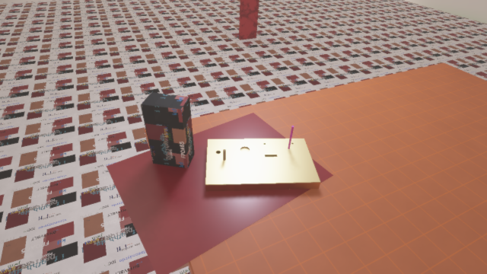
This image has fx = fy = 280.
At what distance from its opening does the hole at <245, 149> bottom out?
0.2 inches
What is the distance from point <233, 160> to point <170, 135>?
4.7 inches
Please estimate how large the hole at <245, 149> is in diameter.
0.7 inches
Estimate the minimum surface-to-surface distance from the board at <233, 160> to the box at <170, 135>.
1.0 inches
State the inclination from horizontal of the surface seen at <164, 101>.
0°
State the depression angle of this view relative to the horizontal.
38°
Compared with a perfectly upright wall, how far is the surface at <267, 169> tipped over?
90°
